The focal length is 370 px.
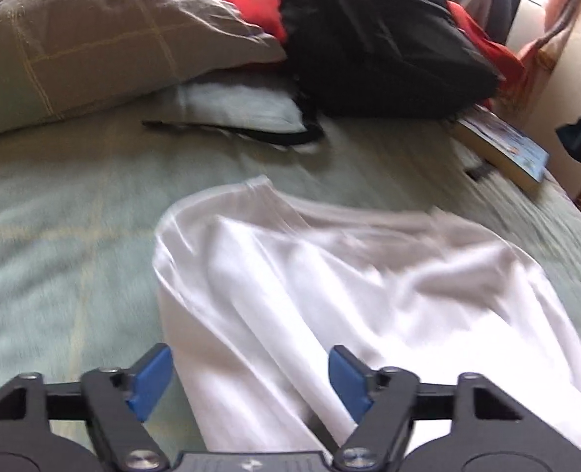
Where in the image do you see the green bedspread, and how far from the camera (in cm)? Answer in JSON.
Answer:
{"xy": [8, 238], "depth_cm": 22.4}

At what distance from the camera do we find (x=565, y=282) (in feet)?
1.263

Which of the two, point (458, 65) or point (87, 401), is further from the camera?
point (458, 65)

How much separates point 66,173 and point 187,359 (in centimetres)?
22.7

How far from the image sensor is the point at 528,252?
1.305 feet

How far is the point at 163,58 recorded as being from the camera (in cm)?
37.7

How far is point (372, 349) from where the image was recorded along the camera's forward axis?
0.735ft

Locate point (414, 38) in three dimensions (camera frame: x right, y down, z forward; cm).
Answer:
(16.3, -25.2, 40.1)

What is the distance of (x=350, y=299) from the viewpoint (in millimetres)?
255

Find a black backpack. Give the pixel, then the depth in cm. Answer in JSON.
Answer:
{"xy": [373, 26], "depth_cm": 38.4}

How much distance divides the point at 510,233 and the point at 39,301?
19.53 inches

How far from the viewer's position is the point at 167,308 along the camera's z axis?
194 mm

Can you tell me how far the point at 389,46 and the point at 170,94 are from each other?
0.271 metres

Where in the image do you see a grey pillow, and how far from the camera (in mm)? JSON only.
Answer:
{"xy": [97, 31], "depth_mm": 334}

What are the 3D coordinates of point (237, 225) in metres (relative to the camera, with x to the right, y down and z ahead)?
(-0.038, -0.007, 0.262)

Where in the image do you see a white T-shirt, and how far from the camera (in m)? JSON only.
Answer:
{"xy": [353, 287], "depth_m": 0.266}

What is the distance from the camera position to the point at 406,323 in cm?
26.2

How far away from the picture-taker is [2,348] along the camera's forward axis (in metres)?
0.167

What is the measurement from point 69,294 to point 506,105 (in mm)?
2209

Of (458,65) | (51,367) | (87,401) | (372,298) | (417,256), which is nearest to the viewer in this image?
(87,401)

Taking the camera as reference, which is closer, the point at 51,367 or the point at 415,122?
the point at 51,367
